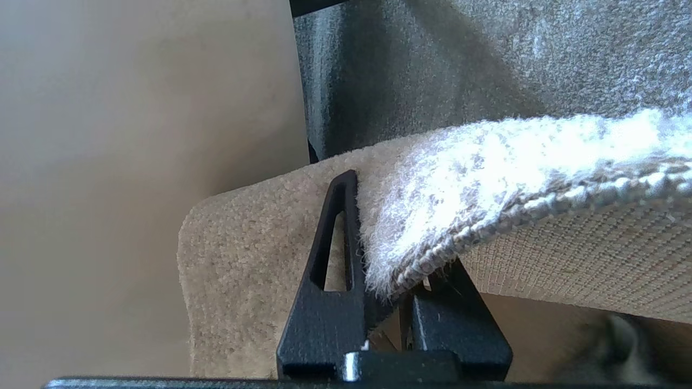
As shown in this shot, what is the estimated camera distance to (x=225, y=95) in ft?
0.664

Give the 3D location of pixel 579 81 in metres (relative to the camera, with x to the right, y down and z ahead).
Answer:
(0.136, -0.067, 0.201)

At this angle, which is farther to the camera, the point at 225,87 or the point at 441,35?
the point at 441,35

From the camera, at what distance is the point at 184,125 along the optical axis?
0.198 meters

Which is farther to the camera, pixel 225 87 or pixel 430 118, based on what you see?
pixel 430 118

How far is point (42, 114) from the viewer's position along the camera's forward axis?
0.517 ft

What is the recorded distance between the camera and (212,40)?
18.1 cm

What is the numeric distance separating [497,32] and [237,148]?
0.620 feet

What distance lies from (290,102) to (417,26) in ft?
0.429

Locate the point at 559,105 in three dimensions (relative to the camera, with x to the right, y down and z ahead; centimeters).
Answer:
(13.3, -5.6, 21.5)

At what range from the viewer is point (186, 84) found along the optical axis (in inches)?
7.31

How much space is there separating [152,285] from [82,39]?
17.3 cm

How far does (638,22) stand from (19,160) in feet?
0.999

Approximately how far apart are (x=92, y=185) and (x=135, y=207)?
0.028 meters

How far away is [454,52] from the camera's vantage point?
26.3 cm

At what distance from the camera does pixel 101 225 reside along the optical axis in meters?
0.205

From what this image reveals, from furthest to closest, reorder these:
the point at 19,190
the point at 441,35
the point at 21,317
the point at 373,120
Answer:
the point at 373,120 → the point at 441,35 → the point at 21,317 → the point at 19,190

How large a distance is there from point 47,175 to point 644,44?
0.303 meters

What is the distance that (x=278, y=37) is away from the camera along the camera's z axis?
0.206 m

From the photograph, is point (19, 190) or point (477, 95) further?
point (477, 95)

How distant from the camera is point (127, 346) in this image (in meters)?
0.278

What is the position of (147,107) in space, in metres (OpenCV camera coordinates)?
(-0.104, -0.046, 0.181)

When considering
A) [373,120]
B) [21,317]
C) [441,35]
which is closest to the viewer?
[21,317]
